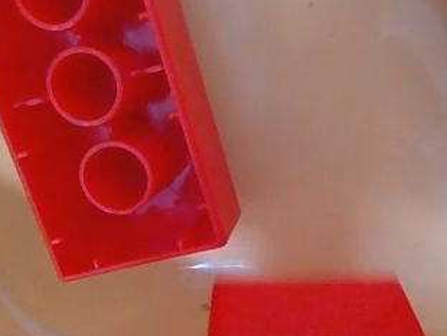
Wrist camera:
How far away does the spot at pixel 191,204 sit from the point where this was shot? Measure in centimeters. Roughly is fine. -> About 11 centimeters.
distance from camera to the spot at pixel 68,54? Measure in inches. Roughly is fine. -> The camera is 4 inches from the spot at pixel 68,54.
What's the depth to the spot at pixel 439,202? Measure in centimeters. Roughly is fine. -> Roughly 12 centimeters.
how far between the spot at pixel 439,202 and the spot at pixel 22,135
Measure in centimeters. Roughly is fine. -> 8 centimeters
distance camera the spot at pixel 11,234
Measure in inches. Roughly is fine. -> Looks like 5 inches.
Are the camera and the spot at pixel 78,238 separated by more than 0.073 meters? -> Yes.
